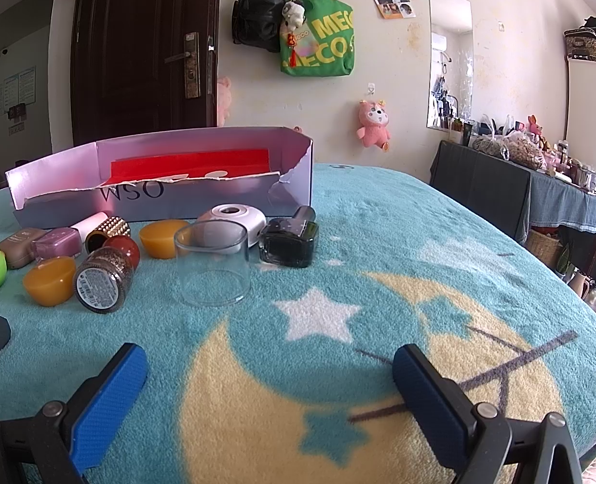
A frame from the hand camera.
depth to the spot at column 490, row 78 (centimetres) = 126.3
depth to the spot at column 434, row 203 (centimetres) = 34.2
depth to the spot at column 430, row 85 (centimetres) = 127.3
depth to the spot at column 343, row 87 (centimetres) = 123.7
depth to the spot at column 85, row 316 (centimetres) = 12.0
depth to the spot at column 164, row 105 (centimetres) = 95.5
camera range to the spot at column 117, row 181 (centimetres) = 38.0
